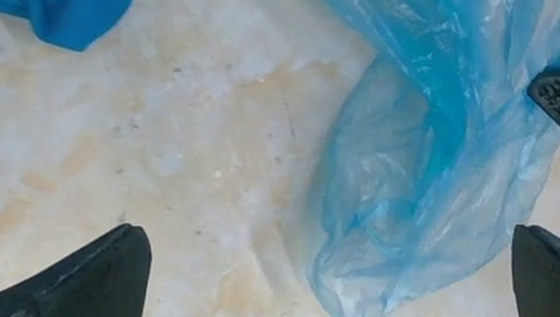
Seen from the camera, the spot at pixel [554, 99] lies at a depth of 10.7 inches.
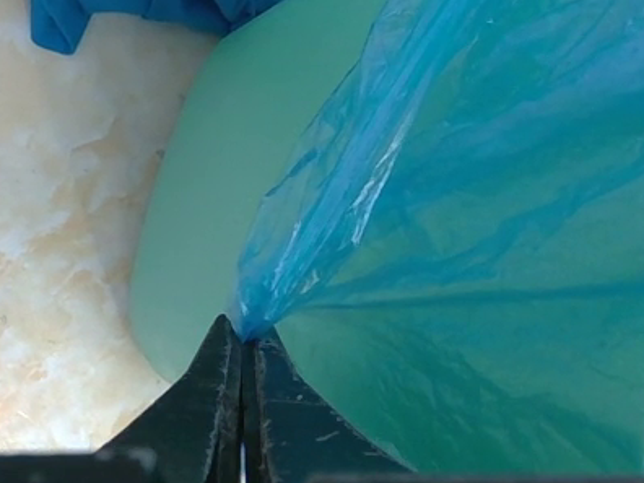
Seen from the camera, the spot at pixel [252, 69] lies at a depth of 11.3 inches.
